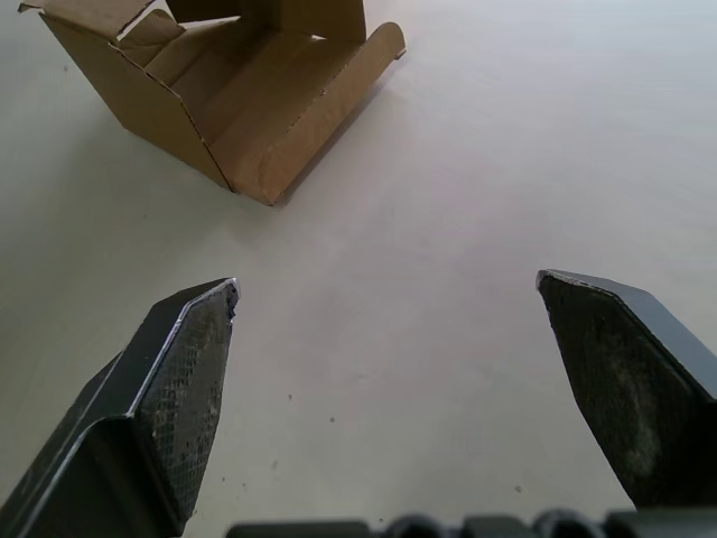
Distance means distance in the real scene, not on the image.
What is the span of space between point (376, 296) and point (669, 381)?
9.9cm

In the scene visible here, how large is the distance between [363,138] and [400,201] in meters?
0.041

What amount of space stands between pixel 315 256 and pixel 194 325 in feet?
0.312

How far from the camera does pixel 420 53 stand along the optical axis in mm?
210

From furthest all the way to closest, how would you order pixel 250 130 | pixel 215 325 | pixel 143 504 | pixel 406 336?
pixel 250 130, pixel 406 336, pixel 215 325, pixel 143 504

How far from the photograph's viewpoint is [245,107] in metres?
0.222

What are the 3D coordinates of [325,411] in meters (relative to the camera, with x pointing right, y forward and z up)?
(-0.011, 0.137, -0.044)

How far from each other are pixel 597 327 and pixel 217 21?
10.93 inches

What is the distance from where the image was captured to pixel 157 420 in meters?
0.060

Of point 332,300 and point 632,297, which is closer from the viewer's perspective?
point 632,297

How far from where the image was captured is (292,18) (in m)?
0.238

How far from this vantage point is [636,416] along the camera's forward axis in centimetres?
7.0

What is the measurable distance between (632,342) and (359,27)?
20.1cm

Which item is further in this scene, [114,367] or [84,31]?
[84,31]

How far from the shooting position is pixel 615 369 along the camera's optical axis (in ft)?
0.245

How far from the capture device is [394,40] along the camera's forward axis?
205 millimetres

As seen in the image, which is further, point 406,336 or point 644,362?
point 406,336

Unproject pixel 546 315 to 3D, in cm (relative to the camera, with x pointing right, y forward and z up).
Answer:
(5.2, 12.4, -1.3)

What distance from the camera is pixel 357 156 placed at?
0.190 meters

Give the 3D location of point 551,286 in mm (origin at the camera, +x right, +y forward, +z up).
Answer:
(43, 99, -4)

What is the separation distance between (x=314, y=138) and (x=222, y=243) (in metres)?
0.059

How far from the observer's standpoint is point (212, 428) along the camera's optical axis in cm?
8.0

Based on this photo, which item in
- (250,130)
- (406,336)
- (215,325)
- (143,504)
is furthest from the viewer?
(250,130)
